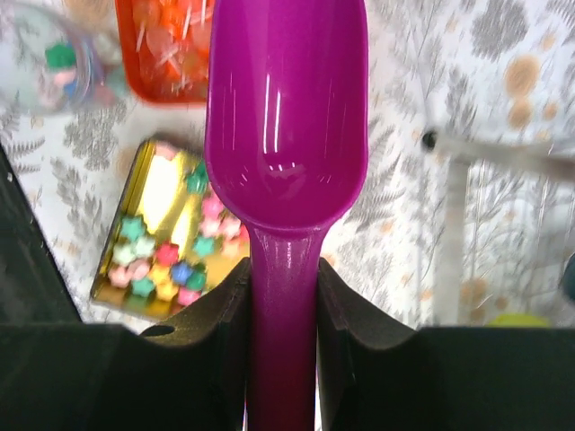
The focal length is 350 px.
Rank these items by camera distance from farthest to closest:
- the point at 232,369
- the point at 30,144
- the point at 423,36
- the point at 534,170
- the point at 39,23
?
the point at 423,36, the point at 30,144, the point at 39,23, the point at 534,170, the point at 232,369

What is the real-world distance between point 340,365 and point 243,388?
0.155ft

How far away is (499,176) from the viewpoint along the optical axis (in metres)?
0.412

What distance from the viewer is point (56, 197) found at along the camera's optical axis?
1.114 ft

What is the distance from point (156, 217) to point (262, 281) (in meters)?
0.277

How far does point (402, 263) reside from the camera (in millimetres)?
430

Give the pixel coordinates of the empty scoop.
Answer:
[286, 118]

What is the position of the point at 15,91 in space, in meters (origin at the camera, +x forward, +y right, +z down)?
(0.305, -0.238, -0.112)

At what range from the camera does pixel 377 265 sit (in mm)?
425

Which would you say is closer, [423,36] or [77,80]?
[77,80]

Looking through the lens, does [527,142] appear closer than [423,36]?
No

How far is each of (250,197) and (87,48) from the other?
0.266 m

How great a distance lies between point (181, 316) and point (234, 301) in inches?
0.60

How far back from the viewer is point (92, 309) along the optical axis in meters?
0.385

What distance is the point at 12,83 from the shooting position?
0.994 feet

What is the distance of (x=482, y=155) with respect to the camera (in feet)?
0.991

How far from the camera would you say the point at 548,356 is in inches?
1.28

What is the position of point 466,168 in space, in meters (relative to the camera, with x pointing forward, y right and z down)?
(0.319, 0.163, -0.047)
